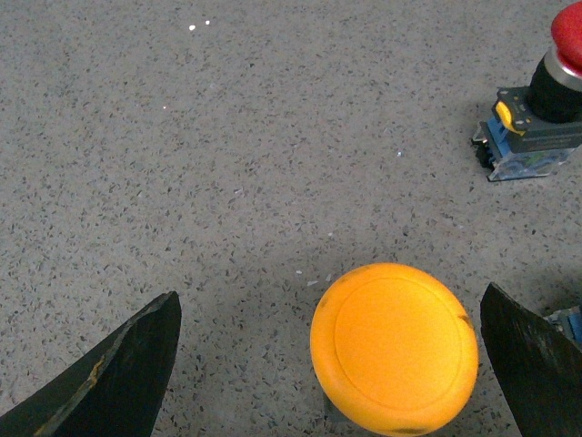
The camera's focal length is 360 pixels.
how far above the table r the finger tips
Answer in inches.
2.3in
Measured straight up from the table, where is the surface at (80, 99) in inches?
0.0in
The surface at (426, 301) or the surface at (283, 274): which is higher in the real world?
The surface at (426, 301)
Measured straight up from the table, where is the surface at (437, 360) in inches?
3.0in
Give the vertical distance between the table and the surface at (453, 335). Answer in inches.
3.0in
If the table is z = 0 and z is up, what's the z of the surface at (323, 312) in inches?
2.9in
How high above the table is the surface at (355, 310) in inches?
3.0in
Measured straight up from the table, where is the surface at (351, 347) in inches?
3.0in
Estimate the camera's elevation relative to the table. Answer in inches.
6.3in
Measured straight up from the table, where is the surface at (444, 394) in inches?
3.0in
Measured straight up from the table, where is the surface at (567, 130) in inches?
1.4in
